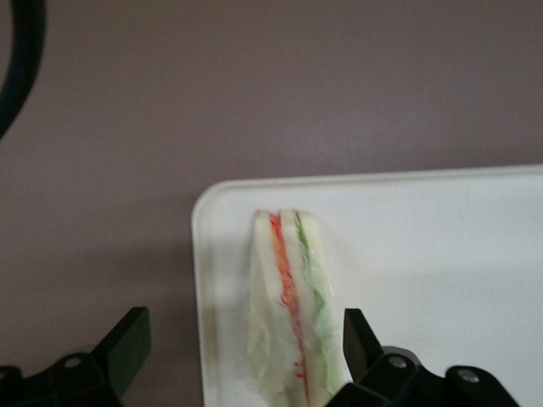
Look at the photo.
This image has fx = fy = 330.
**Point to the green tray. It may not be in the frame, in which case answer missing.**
missing

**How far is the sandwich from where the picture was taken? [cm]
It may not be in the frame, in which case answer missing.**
about 19.5 cm

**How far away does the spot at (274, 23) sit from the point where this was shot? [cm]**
about 27.5 cm

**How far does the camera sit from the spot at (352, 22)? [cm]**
about 27.4 cm

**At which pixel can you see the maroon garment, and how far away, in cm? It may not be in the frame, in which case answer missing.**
missing

